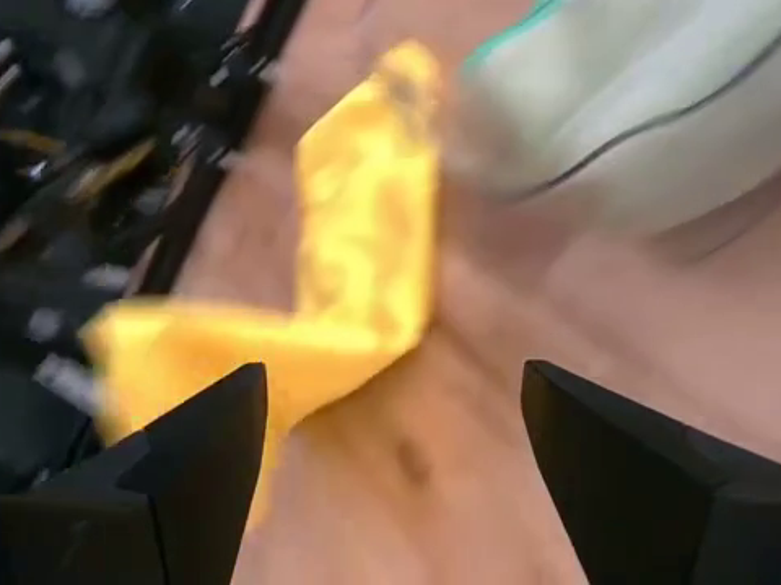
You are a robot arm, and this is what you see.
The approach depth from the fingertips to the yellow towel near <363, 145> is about 30.0 centimetres.
